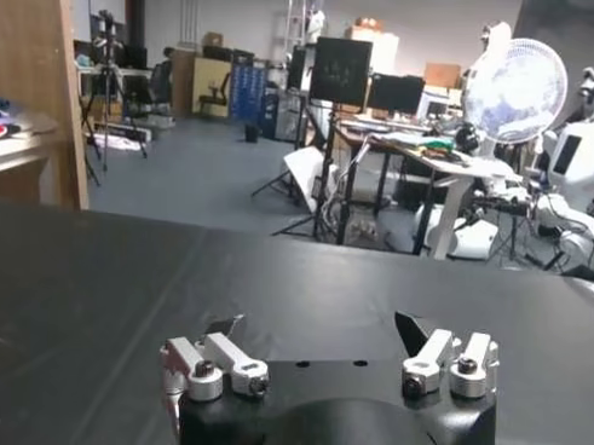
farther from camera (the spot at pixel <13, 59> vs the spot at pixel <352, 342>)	spot at pixel <13, 59>
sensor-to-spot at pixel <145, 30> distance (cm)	654
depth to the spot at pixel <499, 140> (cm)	142
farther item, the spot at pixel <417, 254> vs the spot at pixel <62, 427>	spot at pixel <417, 254>
